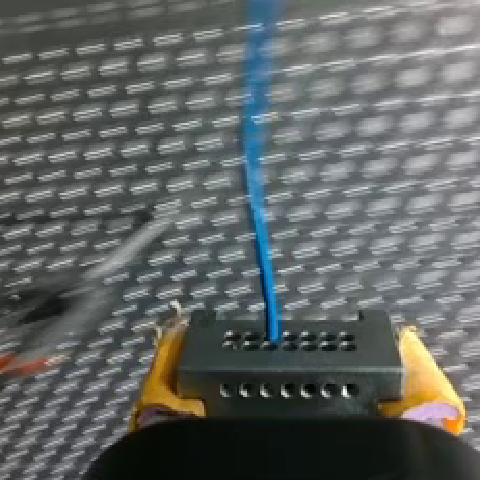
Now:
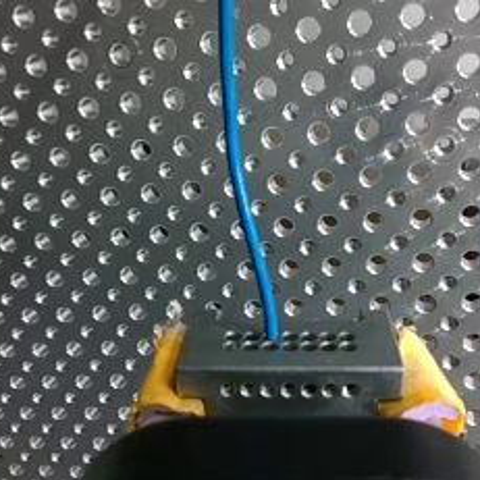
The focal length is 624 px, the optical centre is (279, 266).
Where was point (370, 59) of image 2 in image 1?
hidden
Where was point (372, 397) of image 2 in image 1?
moved
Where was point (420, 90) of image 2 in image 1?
hidden
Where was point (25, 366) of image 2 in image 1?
out of view
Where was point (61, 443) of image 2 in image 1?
out of view
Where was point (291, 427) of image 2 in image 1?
on the gripper
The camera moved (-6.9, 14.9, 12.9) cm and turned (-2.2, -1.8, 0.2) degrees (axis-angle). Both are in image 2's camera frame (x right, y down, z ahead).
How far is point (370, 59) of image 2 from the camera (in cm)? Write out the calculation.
Match in image 1: hidden, so can't triangulate
Depth by eye ≈ 24.5 cm
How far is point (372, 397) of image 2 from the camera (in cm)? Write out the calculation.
Match in image 1: it moved, so can't triangulate
Depth by eye ≈ 11.4 cm
